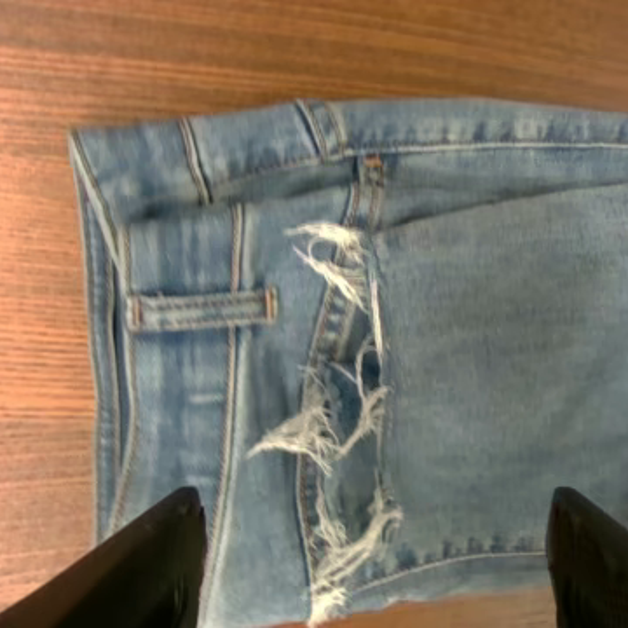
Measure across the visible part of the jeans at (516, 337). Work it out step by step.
Physical span ~ 24.5 cm
Endpoints: (500, 103), (533, 583)
Span in the image = sqrt((533 - 500)**2 + (583 - 103)**2) = 481 px
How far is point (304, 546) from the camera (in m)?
0.244
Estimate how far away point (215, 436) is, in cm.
22.7
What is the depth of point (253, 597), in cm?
24.1
